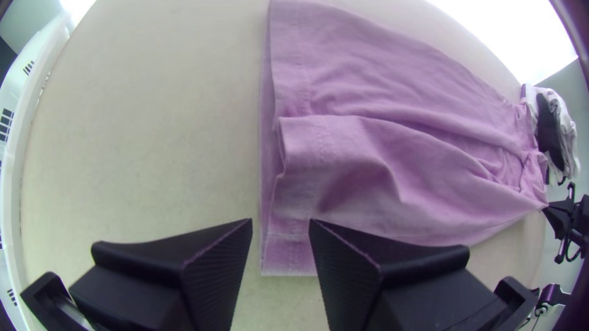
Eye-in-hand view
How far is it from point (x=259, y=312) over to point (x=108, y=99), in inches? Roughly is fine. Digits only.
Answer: 8
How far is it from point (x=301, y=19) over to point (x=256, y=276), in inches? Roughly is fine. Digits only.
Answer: 8
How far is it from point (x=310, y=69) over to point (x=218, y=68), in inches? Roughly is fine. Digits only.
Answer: 3
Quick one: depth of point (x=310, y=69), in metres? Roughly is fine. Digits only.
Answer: 0.14
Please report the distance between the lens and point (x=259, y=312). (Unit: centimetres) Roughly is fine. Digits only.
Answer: 11
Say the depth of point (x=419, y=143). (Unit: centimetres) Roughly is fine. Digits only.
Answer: 13
